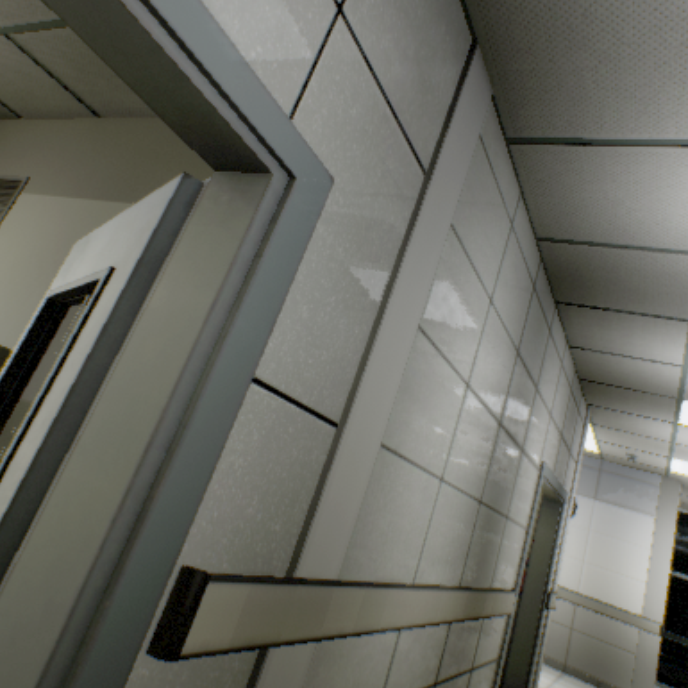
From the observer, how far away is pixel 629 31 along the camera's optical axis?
196 cm

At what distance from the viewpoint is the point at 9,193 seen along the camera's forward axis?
4.29m

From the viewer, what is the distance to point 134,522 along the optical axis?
4.14 feet

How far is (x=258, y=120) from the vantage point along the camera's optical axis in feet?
4.20

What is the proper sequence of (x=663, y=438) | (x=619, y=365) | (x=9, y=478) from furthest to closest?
(x=663, y=438)
(x=619, y=365)
(x=9, y=478)

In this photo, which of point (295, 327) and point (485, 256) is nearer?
point (295, 327)

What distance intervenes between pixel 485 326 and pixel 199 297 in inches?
80.5

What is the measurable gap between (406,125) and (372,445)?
45.1 inches

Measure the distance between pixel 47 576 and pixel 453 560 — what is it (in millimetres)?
2446

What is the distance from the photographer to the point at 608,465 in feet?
32.5

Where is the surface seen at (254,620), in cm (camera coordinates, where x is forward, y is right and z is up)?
(164, -23, -72)

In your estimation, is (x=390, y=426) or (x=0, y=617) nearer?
(x=0, y=617)

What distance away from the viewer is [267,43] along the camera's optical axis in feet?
4.26

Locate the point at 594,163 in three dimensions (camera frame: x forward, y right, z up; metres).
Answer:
(2.74, 1.28, 0.92)

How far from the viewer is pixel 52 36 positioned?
11.1 ft

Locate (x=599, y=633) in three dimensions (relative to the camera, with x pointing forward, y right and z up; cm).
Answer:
(920, 400, -443)

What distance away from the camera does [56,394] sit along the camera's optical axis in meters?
1.50

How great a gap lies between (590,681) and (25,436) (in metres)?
10.0

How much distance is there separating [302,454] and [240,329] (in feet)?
1.81

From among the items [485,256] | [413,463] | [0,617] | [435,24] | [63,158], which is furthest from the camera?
[63,158]

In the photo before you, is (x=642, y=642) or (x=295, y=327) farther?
(x=642, y=642)

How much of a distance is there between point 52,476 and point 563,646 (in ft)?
32.8

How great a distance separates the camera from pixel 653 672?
344 inches
